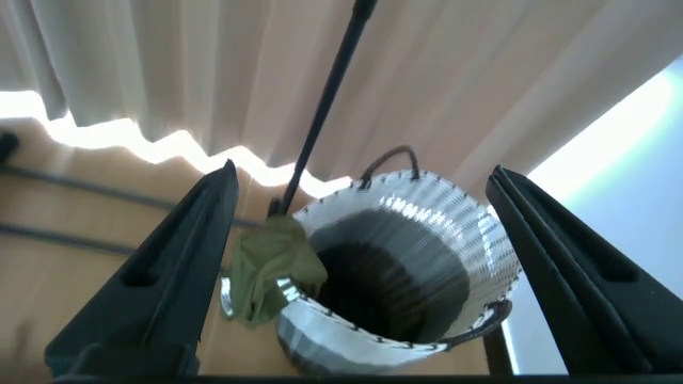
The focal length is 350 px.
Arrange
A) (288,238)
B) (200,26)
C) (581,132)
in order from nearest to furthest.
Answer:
(288,238) → (200,26) → (581,132)

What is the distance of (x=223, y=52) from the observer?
0.83 metres

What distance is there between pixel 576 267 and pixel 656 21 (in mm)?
963

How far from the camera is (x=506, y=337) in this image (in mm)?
1030

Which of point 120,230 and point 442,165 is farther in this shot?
point 442,165

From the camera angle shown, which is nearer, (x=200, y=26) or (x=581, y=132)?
(x=200, y=26)

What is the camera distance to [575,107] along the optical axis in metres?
0.95

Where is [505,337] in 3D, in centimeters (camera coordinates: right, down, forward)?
(49.5, 43.5, 103.2)

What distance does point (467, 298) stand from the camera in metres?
0.78

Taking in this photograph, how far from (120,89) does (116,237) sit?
40.7 cm

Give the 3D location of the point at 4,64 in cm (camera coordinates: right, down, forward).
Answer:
(-89.4, -34.4, 88.9)

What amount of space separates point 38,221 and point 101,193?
0.493 feet

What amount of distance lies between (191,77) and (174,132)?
9.51 inches

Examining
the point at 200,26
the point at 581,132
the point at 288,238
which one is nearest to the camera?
the point at 288,238

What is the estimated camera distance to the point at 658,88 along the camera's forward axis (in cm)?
82.4

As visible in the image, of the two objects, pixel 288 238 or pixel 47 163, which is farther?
pixel 47 163

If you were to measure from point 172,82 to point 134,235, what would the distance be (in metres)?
0.42

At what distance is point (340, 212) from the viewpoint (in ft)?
2.36

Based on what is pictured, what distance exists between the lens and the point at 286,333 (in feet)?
2.09

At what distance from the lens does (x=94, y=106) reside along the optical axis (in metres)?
0.96

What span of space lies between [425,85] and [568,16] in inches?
13.52

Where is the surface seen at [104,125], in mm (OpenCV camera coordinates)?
(-718, -207, 1019)

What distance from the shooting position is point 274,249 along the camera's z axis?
0.50 m
